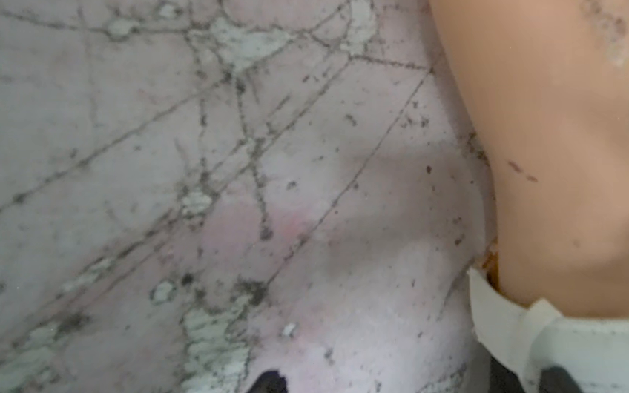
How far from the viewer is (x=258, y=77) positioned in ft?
0.339

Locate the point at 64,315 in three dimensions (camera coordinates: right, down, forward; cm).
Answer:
(-4.3, 1.9, 10.5)

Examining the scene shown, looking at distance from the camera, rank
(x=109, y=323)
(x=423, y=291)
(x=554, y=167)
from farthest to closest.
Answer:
(x=423, y=291), (x=109, y=323), (x=554, y=167)

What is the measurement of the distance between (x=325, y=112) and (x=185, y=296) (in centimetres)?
4.5

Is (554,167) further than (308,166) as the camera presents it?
No

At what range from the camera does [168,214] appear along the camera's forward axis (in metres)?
0.106

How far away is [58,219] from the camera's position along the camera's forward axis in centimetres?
10.0

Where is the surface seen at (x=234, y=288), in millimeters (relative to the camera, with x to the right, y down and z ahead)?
(-15, 17, 114)

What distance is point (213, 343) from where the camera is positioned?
4.54 inches

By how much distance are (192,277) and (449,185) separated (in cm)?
6.2

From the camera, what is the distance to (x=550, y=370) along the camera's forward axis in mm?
90

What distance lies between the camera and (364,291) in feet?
0.406

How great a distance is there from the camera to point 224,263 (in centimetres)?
11.1

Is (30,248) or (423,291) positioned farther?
(423,291)

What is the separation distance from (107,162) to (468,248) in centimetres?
8.6

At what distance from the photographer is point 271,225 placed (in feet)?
0.369

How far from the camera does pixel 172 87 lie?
0.100 m

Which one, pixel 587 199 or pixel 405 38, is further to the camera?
pixel 405 38

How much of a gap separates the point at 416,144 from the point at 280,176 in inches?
1.31

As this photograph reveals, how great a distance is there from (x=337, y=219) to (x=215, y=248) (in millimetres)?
26

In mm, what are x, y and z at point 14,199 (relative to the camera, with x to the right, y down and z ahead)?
(-49, -1, 97)

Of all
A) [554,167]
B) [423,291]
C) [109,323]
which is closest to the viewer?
[554,167]

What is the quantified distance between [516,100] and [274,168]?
0.052 meters
